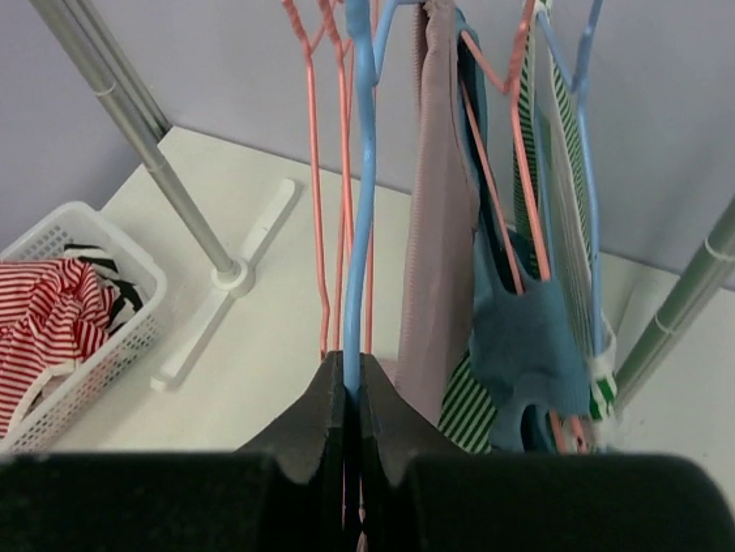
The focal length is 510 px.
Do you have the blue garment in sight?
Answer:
yes
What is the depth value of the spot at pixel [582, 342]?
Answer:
25.8 centimeters
